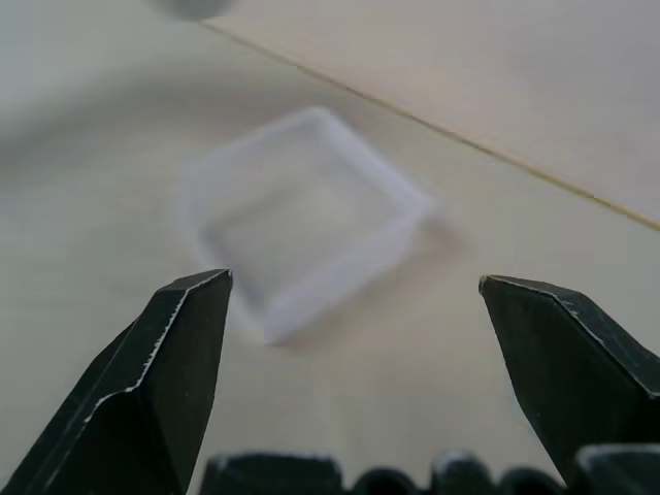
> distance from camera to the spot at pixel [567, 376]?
Somewhere near 2.7 in.
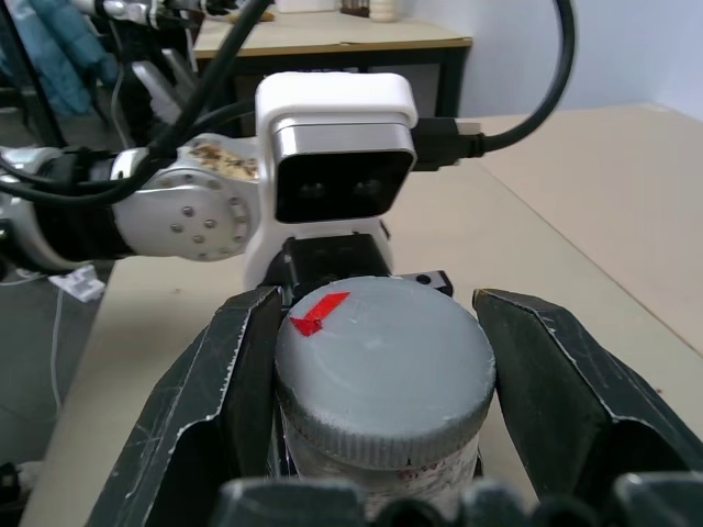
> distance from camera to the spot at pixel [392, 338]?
Somewhere near 3.6 in.
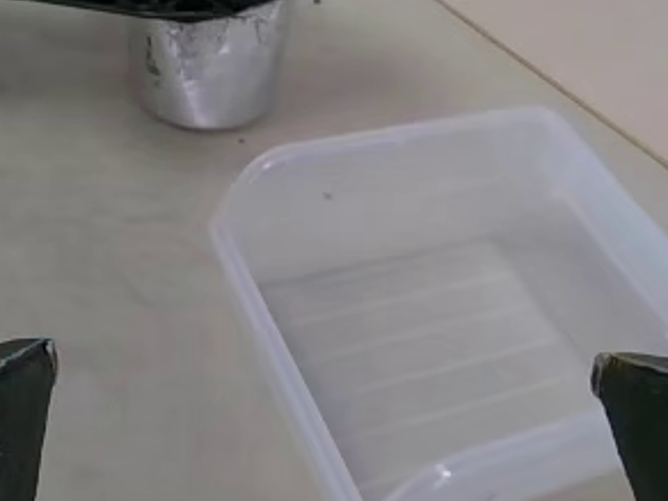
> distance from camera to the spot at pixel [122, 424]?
Somewhere near 8.8 in.
